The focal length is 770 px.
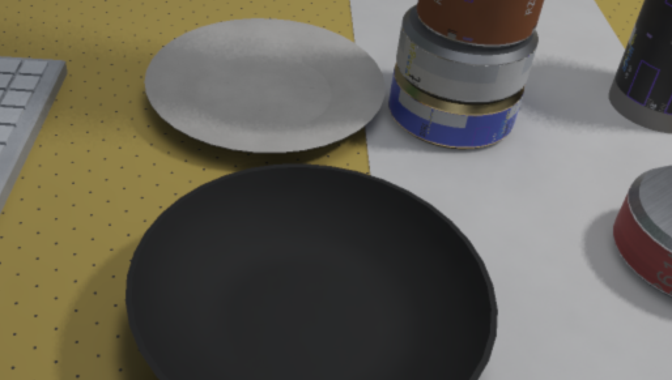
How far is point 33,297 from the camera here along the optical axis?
0.388 meters

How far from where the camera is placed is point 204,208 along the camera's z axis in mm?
412

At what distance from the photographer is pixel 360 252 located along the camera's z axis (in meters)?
0.424

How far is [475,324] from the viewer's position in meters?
0.371

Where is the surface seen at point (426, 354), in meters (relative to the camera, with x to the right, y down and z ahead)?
(0.042, 0.078, 0.374)

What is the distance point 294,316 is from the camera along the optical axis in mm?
390

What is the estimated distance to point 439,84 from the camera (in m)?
0.482

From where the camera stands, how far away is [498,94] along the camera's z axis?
1.597 feet

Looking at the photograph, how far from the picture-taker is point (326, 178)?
17.10 inches

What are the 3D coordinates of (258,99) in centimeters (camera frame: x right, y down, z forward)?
(-5.4, -6.2, 52.9)

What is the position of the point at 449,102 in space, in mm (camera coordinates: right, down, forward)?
(70, -55, 491)

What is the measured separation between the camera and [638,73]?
1.760 ft
